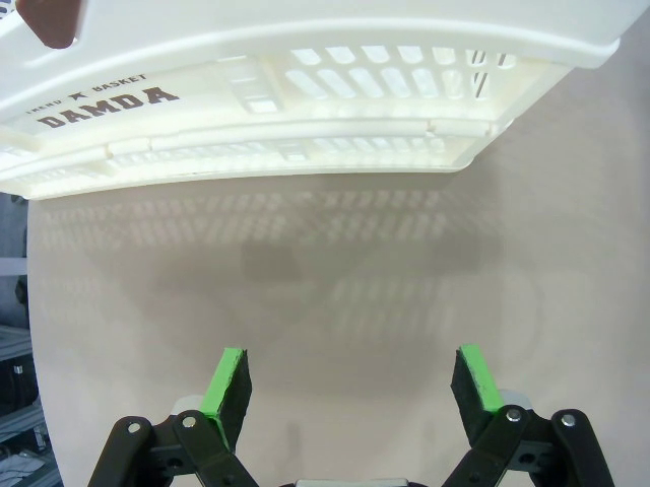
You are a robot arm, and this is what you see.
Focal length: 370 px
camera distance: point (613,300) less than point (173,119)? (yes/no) No.
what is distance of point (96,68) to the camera 8 cm.
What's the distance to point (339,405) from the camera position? 24 cm.
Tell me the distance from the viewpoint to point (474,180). 24 cm.
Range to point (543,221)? 23 cm.
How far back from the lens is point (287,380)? 24 cm.
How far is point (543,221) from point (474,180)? 6 cm.
